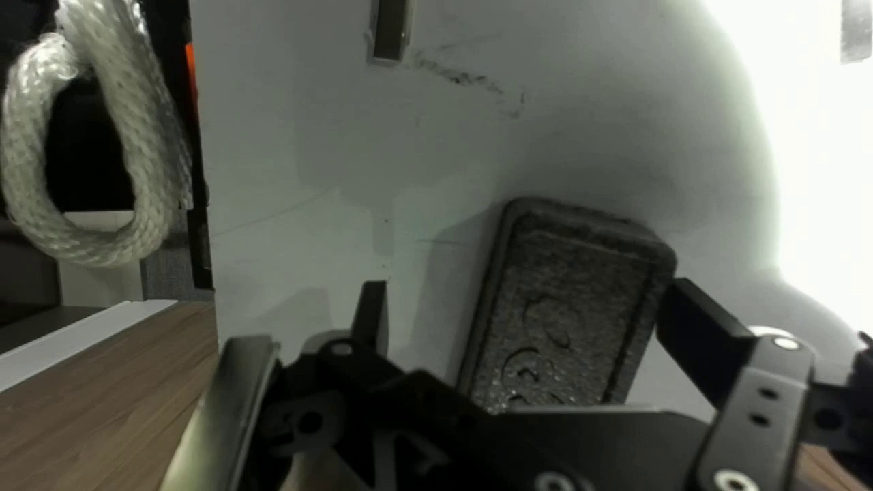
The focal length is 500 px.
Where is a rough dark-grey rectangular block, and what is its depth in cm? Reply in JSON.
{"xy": [565, 293], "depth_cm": 16.8}
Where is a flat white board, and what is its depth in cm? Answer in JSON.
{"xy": [272, 170], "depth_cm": 19.0}
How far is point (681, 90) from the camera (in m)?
0.165
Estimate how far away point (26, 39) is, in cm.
24.5
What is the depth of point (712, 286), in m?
0.176
